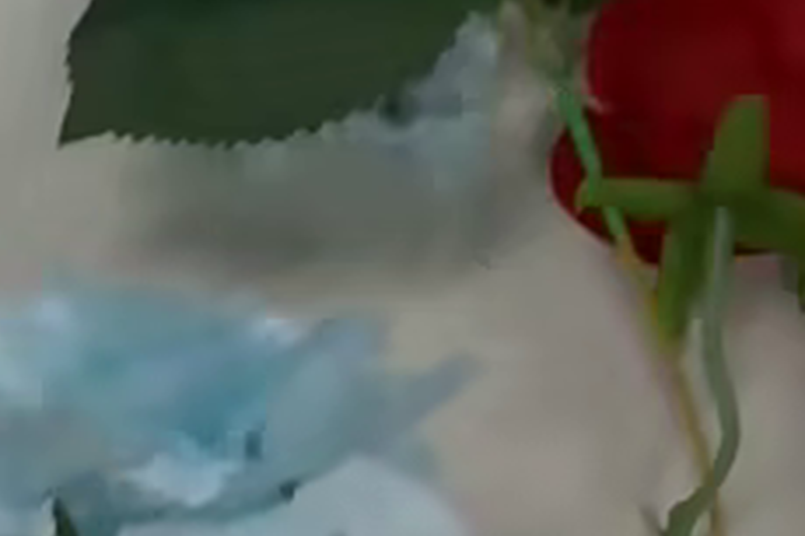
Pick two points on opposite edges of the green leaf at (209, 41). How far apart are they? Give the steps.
True size ≈ 8.4 cm
Opposite edges: (72, 35), (439, 52)
Size in pixels = √((439 - 72)² + (52 - 35)²) = 367 px
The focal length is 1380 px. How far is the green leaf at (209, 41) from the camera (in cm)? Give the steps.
Distance from the camera = focal length × true size / size in pixels = 1380 × 8.4 / 367 = 31.6 cm
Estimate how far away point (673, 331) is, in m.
0.365
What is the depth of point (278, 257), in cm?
35.3
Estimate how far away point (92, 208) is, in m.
0.345
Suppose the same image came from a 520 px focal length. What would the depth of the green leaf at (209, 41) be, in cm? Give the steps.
Distance from the camera = focal length × true size / size in pixels = 520 × 8.4 / 367 = 11.9 cm
